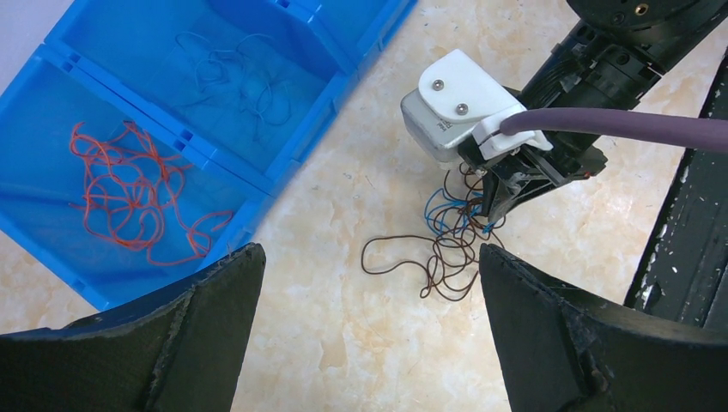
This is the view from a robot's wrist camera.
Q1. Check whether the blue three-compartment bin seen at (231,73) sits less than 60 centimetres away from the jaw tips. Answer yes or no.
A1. Yes.

